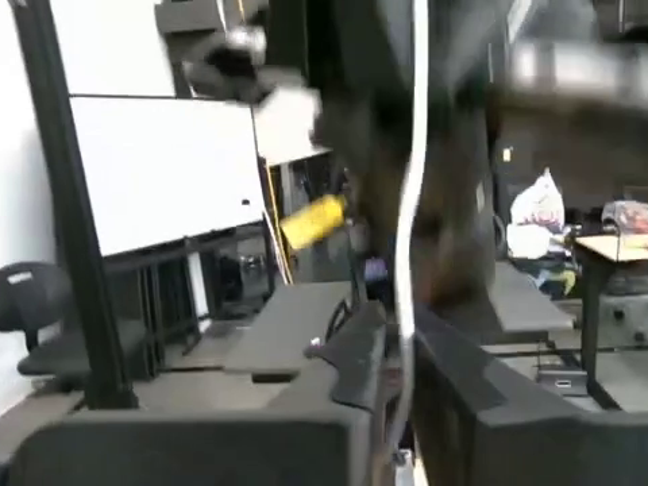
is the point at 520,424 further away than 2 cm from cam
Yes
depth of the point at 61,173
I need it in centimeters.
59.3 cm
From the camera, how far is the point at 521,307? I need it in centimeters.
101.1 cm
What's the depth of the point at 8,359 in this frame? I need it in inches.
105.9 in
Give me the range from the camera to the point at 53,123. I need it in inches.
22.9 in
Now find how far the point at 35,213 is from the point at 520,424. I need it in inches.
130.8 in
